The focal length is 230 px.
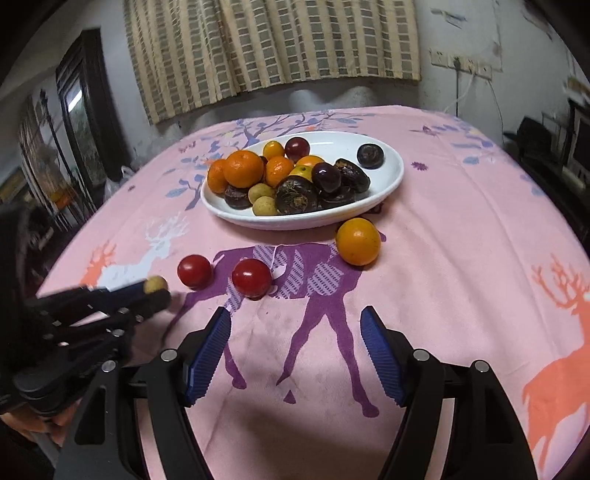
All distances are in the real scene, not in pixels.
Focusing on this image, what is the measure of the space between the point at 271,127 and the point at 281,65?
0.524 metres

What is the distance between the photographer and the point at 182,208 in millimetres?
307

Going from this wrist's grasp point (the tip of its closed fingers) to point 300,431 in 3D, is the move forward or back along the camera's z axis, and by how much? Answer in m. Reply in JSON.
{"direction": "back", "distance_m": 0.028}

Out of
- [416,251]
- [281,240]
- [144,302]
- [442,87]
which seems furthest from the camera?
[442,87]

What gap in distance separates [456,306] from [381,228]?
0.103 metres

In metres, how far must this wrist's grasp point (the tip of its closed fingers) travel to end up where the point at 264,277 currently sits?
0.050

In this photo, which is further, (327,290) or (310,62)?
(310,62)

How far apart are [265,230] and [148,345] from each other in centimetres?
16.0

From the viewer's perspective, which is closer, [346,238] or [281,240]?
[346,238]

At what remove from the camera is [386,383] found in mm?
75

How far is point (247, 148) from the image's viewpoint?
347mm

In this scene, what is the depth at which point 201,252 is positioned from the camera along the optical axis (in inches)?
8.82

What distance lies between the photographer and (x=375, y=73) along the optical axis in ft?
2.040

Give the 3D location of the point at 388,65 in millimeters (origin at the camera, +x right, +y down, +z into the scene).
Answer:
(359, -727, 614)

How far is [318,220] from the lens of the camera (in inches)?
7.30

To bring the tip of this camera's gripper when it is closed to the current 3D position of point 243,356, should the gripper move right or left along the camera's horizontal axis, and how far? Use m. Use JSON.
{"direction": "left", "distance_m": 0.037}

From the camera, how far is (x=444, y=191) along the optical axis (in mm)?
230

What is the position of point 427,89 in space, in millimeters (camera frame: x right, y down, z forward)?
(594, -733, 700)

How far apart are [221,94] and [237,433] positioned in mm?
1035

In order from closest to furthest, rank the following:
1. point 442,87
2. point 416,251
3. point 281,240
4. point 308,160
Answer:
1. point 416,251
2. point 281,240
3. point 308,160
4. point 442,87

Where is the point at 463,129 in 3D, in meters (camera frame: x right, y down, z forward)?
(0.399, -0.291, 0.374)

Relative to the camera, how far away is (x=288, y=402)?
11.5cm

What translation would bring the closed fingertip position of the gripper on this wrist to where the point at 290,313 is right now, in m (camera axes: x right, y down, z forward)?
(-0.005, 0.008, 0.033)

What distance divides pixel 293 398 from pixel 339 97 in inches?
43.13

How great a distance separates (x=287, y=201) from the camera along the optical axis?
205 millimetres

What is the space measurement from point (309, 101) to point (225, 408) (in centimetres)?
111.7

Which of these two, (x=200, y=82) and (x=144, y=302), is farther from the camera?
(x=200, y=82)
